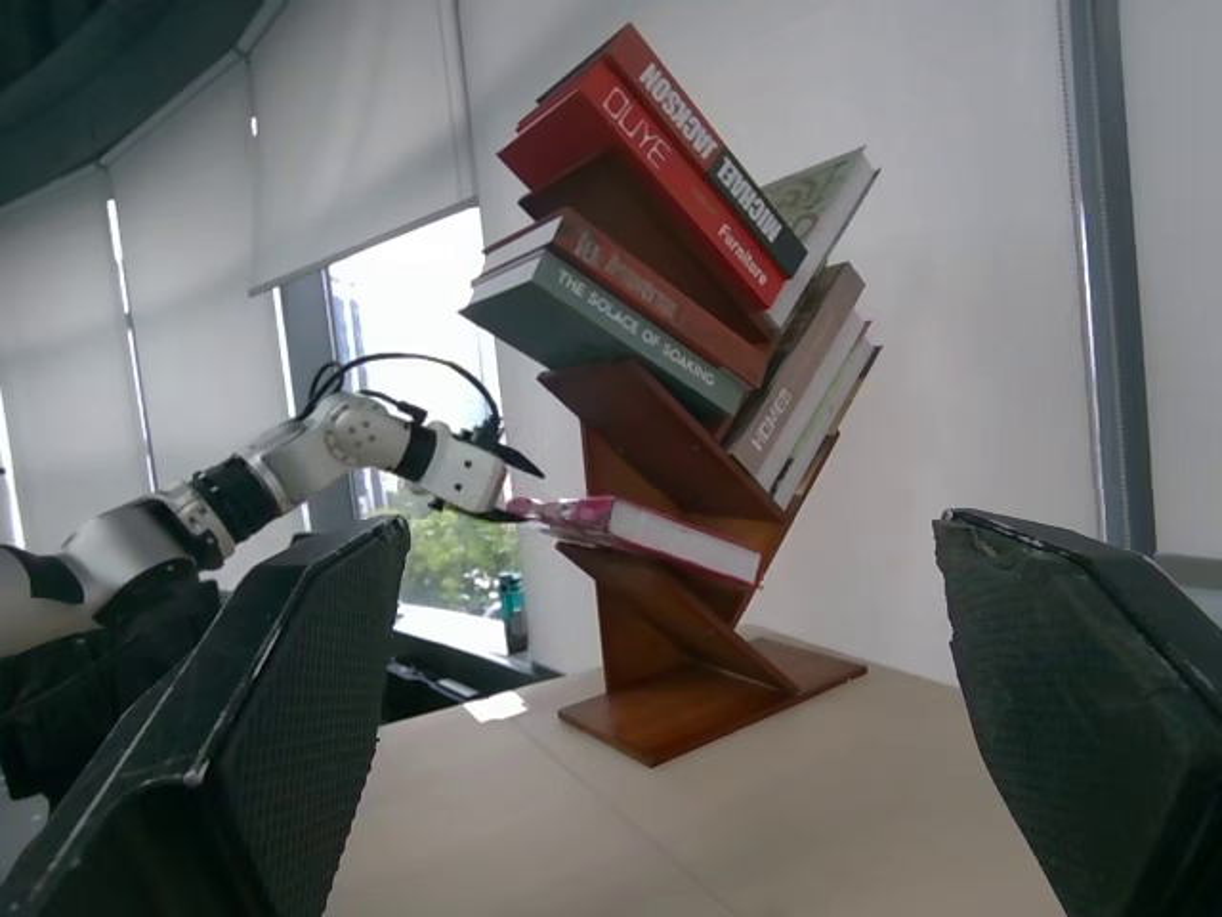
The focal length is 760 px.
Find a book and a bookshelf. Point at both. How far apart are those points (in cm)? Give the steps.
Book: pixel (621, 526), depth ≈ 53.2 cm
Bookshelf: pixel (669, 652), depth ≈ 81.4 cm
Difference across the image ≈ 17.1 cm
Depth difference = 81.4 - 53.2 = 28.2 cm
Distance = √(difference across the image² + depth difference²) = √(17.1² + 28.2²) = 33.0 cm
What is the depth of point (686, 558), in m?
0.565
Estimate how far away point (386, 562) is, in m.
0.091
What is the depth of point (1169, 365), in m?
0.716
